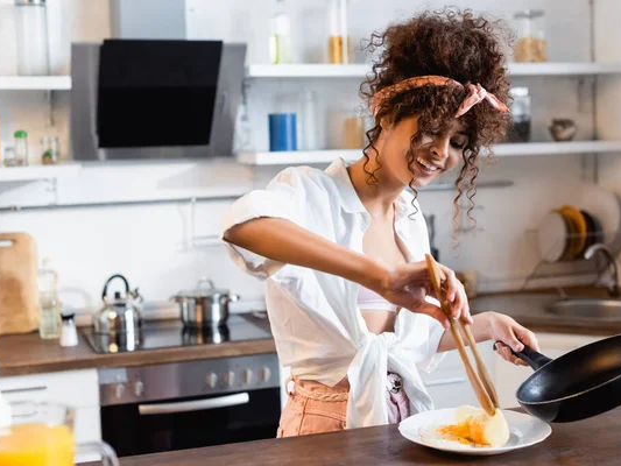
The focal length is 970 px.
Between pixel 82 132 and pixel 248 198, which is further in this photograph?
pixel 82 132

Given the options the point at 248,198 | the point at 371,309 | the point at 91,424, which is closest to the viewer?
the point at 248,198

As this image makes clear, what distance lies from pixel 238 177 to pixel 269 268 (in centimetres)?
186

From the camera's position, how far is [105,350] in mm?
2908

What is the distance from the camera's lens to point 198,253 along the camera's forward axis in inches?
136

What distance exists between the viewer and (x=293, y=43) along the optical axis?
3474mm

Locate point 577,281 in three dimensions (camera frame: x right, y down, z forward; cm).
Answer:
(108, 19, 390)

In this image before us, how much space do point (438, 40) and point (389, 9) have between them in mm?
1915

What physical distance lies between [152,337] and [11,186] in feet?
2.34

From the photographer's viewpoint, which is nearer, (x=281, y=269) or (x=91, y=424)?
(x=281, y=269)

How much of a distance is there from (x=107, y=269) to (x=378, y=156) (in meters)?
1.72

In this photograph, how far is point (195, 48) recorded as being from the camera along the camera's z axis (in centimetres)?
316

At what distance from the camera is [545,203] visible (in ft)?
12.8

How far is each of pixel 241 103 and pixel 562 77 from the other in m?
1.32

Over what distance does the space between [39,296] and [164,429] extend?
26.1 inches

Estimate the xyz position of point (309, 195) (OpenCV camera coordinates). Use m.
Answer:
(0.00, -0.07, 1.85)

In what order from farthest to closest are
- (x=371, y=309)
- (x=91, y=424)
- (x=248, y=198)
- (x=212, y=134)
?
(x=212, y=134) → (x=91, y=424) → (x=371, y=309) → (x=248, y=198)

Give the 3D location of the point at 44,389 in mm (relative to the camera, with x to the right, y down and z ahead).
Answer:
(-765, 451, 2803)

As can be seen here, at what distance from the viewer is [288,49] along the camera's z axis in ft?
10.9

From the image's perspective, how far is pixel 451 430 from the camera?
161cm

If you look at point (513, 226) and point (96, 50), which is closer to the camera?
point (96, 50)

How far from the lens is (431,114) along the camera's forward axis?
5.75 feet

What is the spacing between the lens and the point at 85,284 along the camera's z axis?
335 cm
